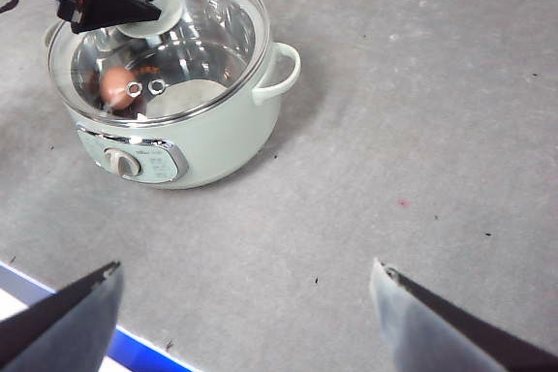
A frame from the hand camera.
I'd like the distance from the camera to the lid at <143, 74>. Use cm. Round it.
55 centimeters

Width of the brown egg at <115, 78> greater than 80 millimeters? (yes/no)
no

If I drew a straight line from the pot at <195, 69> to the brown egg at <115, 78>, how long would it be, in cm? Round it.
11 centimeters

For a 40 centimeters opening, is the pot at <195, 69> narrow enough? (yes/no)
yes

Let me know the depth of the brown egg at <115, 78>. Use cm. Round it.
50 centimeters

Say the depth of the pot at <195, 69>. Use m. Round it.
0.57 meters

